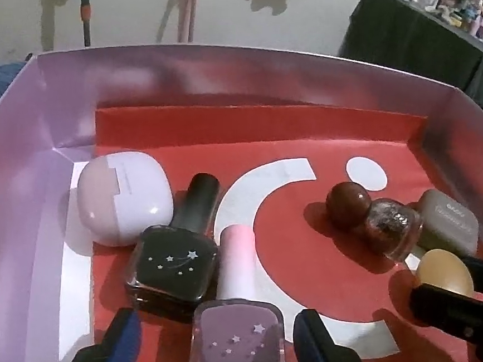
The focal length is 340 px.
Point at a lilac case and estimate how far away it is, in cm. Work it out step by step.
Position in the image: (123, 205)
Edges: (76, 208), (170, 189)
Size in pixels = √((170 − 76)² + (208 − 189)²) = 96 px
Real size ≈ 4.6 cm
Depth = focal length × real size ÷ size in pixels = 340 × 4.6 ÷ 96 = 16.3 cm
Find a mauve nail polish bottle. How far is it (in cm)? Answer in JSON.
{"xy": [237, 353], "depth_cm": 11.5}
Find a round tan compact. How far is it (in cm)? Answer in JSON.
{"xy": [443, 272], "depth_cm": 15.4}
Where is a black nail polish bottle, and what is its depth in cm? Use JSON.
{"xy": [174, 264], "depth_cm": 13.7}
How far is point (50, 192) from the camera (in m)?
0.18
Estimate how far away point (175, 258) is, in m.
0.14
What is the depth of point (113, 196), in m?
0.15
